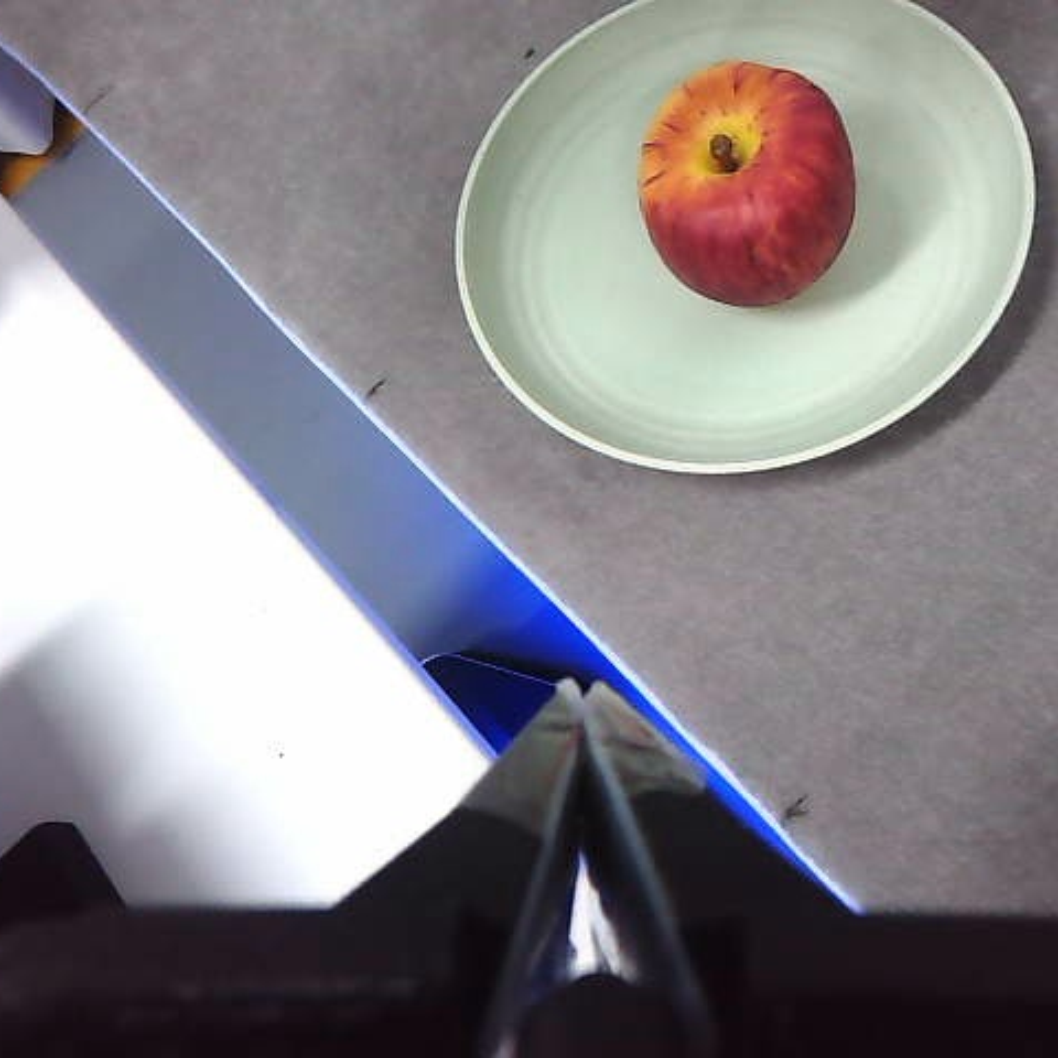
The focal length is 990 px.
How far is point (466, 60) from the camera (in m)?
0.426
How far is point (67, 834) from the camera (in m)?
0.382
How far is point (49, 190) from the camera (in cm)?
148.3
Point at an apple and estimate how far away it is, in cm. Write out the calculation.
Location: (743, 181)
Endpoints: (640, 184), (854, 184)
Size in pixels = 854 - 640 = 214 px
Physical size ~ 6.7 cm
Distance from the camera = focal length * physical size / size in pixels = 990 * 6.7 / 214 = 31.0 cm
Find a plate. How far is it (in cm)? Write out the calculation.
Location: (589, 331)
Endpoints: (455, 236), (1030, 236)
Size in pixels = 1030 - 455 = 575 px
Physical size ~ 20.1 cm
Distance from the camera = focal length * physical size / size in pixels = 990 * 20.1 / 575 = 34.6 cm
